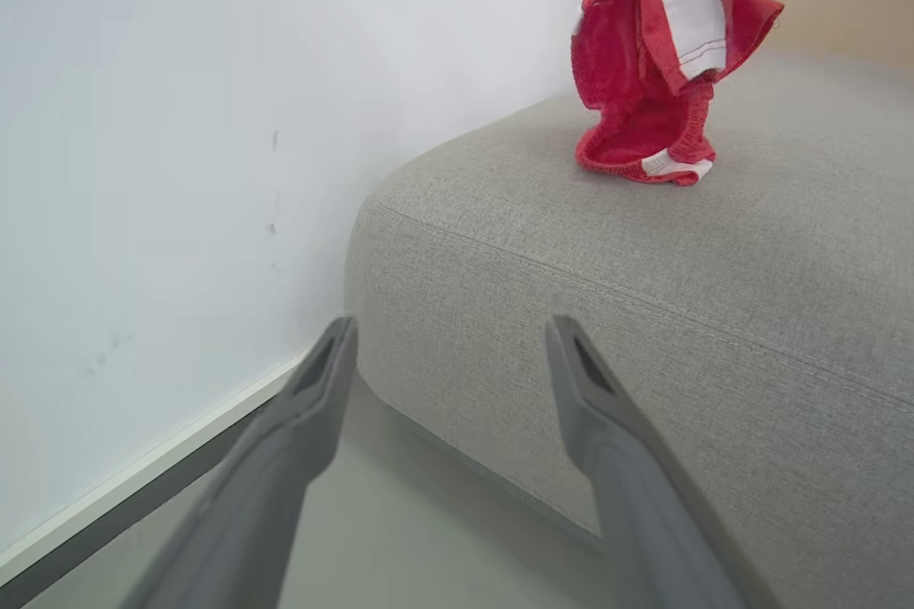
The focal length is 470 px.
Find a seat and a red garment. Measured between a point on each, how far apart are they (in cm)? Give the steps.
Seat: pixel (753, 284), depth ≈ 29.3 cm
Red garment: pixel (654, 68), depth ≈ 33.2 cm
Offset across the image ≈ 16.3 cm
Depth offset = 33.2 − 29.3 = 3.9 cm
Straight-line distance = √(offset across the image² + depth offset²) = √(16.3² + 3.9²) = 16.8 cm
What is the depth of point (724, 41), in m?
0.30
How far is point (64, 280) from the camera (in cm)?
37.9
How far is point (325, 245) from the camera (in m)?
0.59
